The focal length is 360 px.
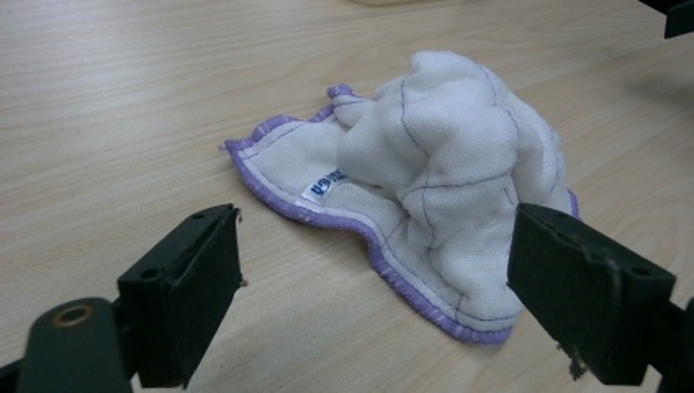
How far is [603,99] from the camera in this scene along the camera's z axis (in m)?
0.285

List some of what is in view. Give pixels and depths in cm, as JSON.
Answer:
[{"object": "cloth", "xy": [434, 179], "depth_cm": 13.4}]

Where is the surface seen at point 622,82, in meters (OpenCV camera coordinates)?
(0.243, -0.101, 0.311)

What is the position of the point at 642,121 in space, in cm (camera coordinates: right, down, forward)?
(23.1, -5.8, 27.5)

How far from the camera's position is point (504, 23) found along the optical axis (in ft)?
1.099

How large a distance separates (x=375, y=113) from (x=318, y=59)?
0.346 feet

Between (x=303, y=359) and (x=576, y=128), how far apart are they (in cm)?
24.3

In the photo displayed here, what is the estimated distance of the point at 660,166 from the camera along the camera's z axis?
0.793ft

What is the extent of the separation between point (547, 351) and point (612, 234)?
9.1cm

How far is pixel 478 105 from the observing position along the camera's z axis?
138 mm

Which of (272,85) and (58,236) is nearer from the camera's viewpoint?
(58,236)

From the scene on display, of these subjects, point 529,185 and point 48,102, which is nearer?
point 529,185

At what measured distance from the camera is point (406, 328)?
13.7 cm

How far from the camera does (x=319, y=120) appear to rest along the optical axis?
195mm

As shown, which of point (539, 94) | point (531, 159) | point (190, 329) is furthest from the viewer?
point (539, 94)

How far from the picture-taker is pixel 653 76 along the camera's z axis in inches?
13.07

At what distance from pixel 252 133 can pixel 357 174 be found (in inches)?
2.16

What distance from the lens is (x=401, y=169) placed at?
0.146 meters
